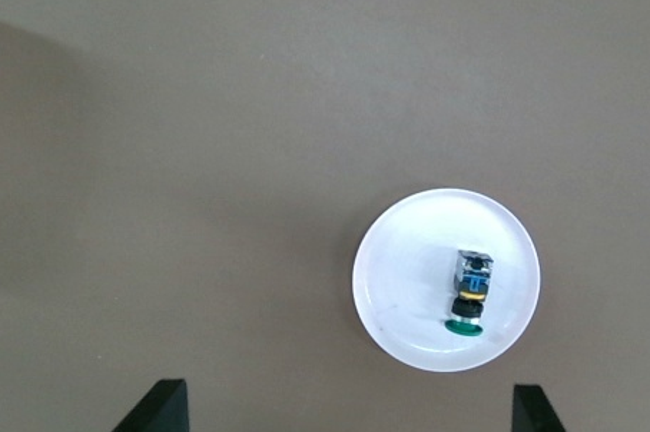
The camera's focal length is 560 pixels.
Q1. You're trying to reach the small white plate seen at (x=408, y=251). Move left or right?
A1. Going by the photo, right.

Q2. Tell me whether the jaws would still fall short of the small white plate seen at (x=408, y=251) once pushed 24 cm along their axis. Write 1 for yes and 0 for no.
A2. 1

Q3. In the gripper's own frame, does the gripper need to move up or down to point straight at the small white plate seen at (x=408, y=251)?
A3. It's down in the gripper's frame.

